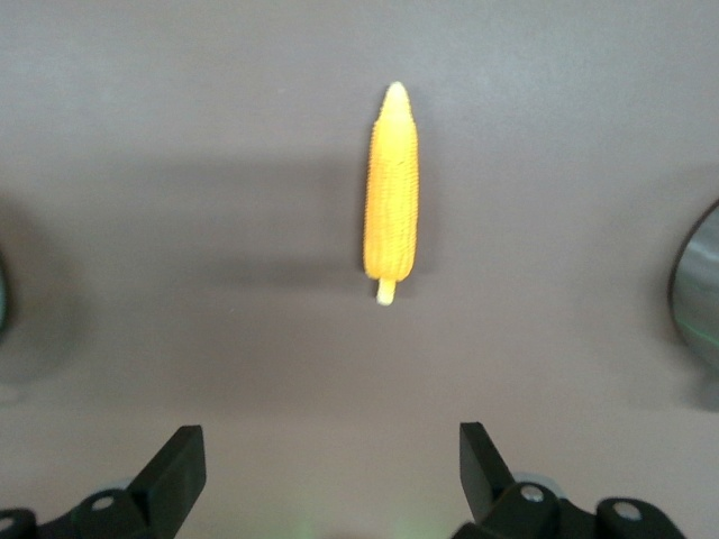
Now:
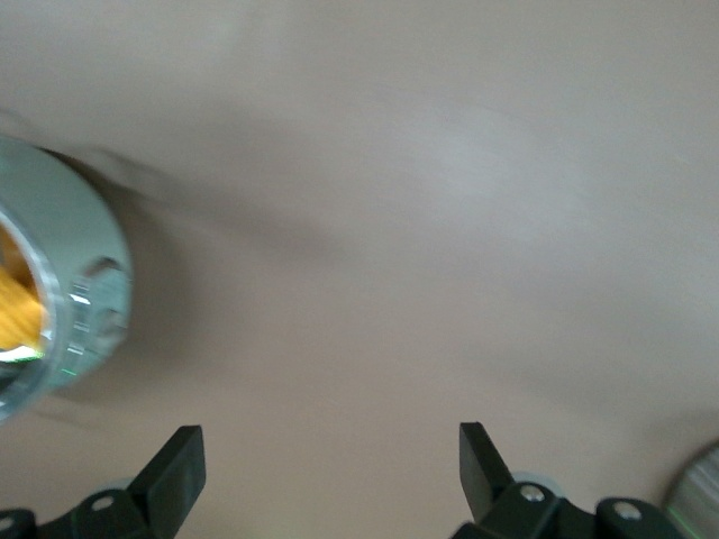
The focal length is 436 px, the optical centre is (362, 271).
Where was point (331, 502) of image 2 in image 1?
[283, 418]
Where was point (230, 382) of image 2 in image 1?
[130, 324]
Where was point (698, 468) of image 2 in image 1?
[688, 254]
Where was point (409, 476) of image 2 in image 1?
[345, 369]
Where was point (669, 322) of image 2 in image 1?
[561, 80]
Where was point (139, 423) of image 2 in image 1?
[80, 389]
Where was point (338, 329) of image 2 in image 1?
[194, 234]
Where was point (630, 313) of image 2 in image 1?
[504, 89]
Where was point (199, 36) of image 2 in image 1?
out of view
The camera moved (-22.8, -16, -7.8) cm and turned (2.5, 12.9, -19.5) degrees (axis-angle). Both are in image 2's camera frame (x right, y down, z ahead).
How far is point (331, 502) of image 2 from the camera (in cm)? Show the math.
In image 1: (283, 418)
Lens distortion: small
Without the rotation = (283, 418) rotated by (-2.5, -12.9, 19.5) degrees = (121, 396)
Shift in x = 121 − 331 = -210 px
Pixels from centre = 121 − 362 = -241 px
Depth = (focal length × move right − pixels from centre × move ahead) / shift = (436 × (-22.8) − (-241) × (-7.8)) / (-210) = (-9940.8 − 1879.8) / (-210) = -11820.6 / (-210) = 56.3 cm
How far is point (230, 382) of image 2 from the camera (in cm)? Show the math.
In image 1: (130, 324)
Lens distortion: small
Without the rotation = (130, 324) rotated by (-2.5, -12.9, 19.5) degrees = (-24, 241)
Shift in x = -24 − 230 = -254 px
Pixels from centre = -24 − 362 = -386 px
Depth = (focal length × move right − pixels from centre × move ahead) / shift = (436 × (-22.8) − (-386) × (-7.8)) / (-254) = (-9940.8 − 3010.8) / (-254) = -12951.6 / (-254) = 51.0 cm
